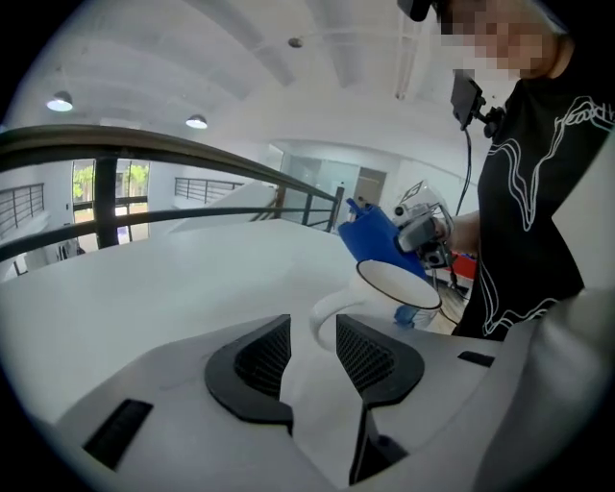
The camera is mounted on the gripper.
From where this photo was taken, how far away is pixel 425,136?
207.0 cm
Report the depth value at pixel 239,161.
54.3 cm
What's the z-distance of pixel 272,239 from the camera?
46.0 cm
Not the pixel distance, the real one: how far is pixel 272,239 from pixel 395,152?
321.2 cm
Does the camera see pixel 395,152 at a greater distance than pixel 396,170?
No
